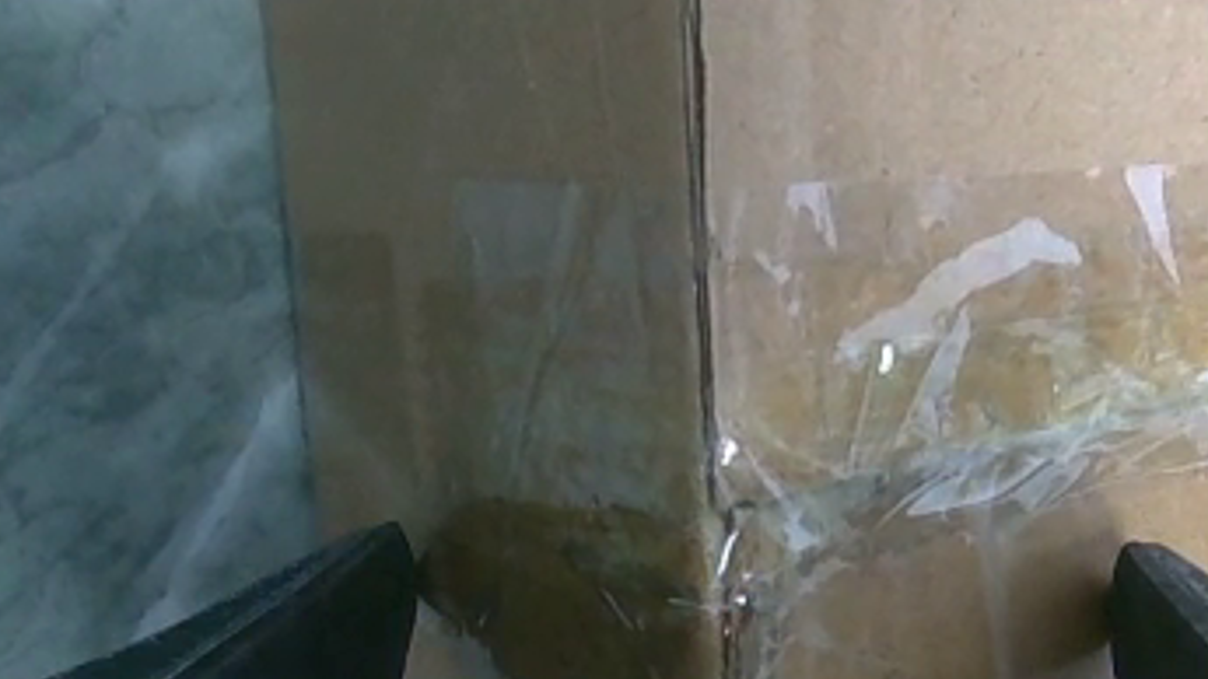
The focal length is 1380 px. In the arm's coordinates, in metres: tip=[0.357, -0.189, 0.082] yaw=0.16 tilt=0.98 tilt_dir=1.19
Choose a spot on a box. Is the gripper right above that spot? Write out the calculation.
Box: pixel (964, 71)
Where the gripper would land: (753, 566)
Gap right in the image ≈ 0.001 m
Gap up in the image ≈ 0.049 m
Image right, in the arm's axes = (cos(yaw), sin(yaw)) = (cos(0.16), sin(0.16)) = (0.987, 0.159)
Image up, in the arm's axes = (-sin(yaw), cos(yaw)) = (-0.159, 0.987)
Move = gap right · image right + gap up · image up = 0.001 · (0.987, 0.159) + 0.049 · (-0.159, 0.987) = (-0.007, 0.049) m
Target = tip + move = (0.357, -0.189) + (-0.007, 0.049) = (0.350, -0.140) m
Distance to move = √((-0.007)² + 0.049²) = 0.049 m
Lined up (within 0.02 m)? 0.049 ≥ 0.02, so no
